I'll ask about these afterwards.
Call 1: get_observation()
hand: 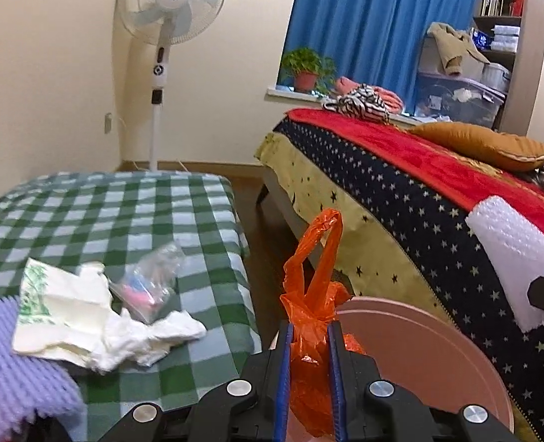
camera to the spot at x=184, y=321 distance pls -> 238 mm
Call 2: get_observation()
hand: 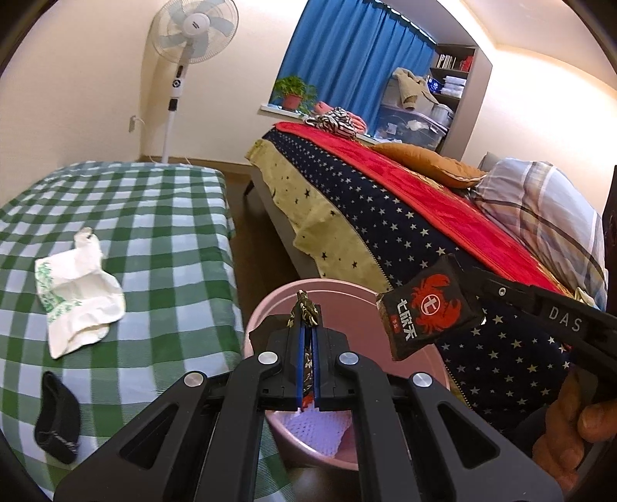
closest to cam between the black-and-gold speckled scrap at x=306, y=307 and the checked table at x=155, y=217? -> the black-and-gold speckled scrap
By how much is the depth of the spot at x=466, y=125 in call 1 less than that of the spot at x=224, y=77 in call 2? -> 290 mm
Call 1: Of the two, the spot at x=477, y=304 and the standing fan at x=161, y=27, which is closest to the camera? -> the spot at x=477, y=304
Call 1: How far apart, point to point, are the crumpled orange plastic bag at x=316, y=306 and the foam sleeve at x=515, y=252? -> 128 mm
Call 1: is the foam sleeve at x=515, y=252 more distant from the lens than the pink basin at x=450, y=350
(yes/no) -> no
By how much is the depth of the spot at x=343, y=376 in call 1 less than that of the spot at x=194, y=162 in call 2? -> 1241 mm
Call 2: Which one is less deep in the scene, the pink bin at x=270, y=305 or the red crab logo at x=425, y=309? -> the red crab logo
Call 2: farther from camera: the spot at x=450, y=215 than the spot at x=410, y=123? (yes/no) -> no
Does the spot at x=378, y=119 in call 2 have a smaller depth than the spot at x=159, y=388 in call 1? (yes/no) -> no
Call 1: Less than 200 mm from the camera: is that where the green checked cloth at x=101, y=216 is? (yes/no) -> no
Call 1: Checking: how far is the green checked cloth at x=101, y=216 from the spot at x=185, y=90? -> 1186 mm
